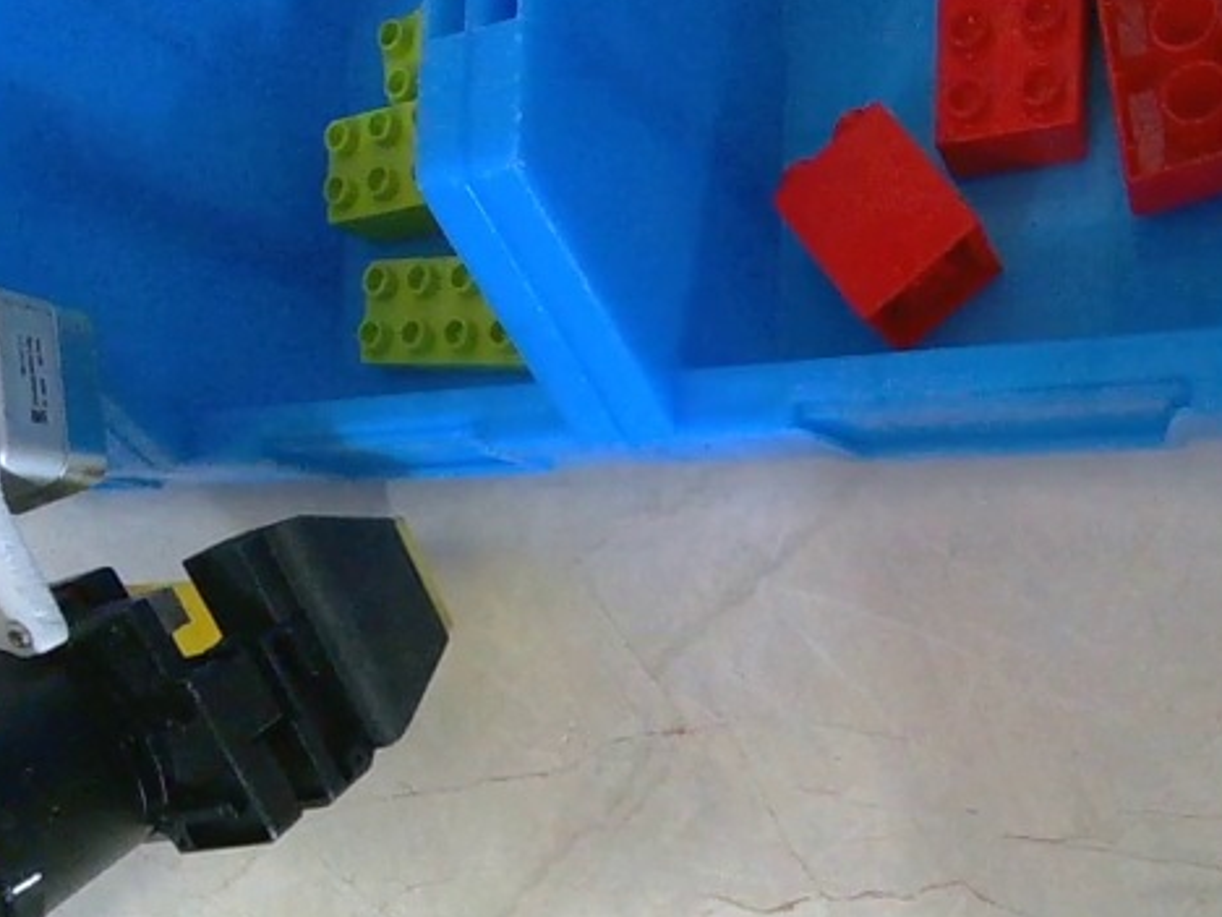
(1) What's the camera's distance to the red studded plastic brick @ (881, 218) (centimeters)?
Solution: ~22.4 cm
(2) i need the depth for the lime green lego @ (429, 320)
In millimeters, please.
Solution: ~301 mm
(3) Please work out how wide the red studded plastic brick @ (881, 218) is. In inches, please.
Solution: ~1.2 in
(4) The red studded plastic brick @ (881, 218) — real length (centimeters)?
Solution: ~4.7 cm
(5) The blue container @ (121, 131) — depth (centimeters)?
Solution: ~26.3 cm
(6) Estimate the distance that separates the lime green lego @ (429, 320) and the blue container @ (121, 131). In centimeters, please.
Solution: ~8.7 cm
